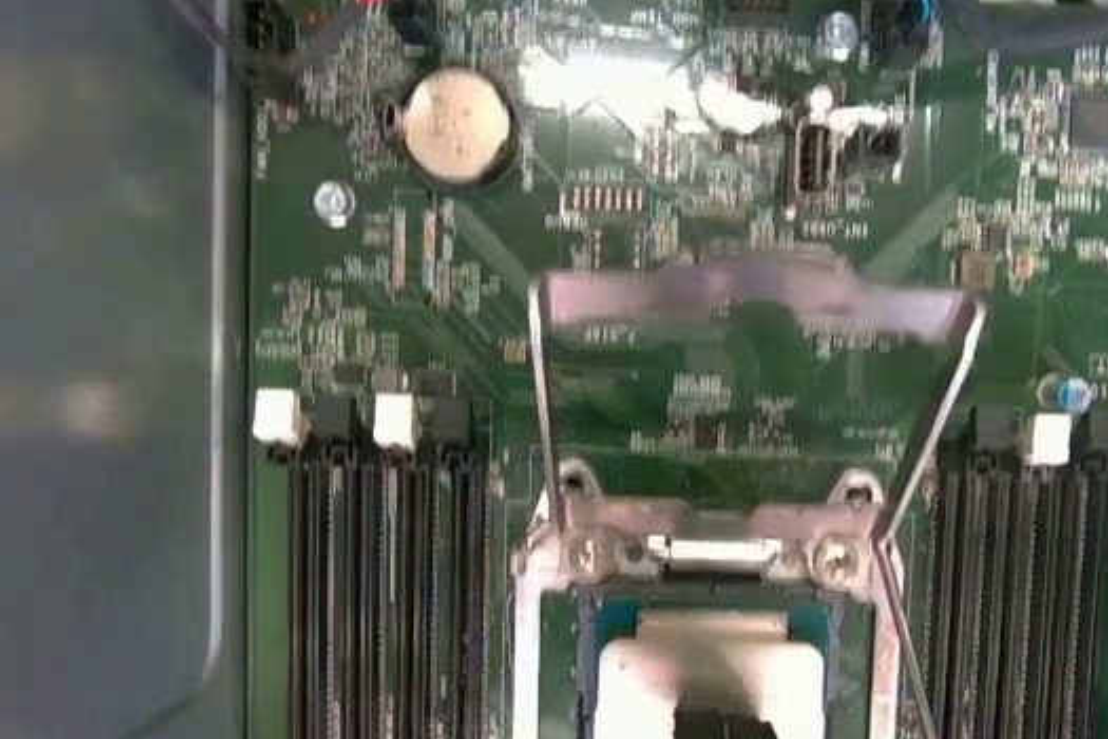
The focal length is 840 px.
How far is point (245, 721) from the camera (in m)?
0.165
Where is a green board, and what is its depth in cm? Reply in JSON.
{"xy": [1028, 193], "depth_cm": 16.4}
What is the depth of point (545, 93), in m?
0.160
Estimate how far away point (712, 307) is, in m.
0.162
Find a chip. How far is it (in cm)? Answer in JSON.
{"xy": [1094, 112], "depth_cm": 16.3}
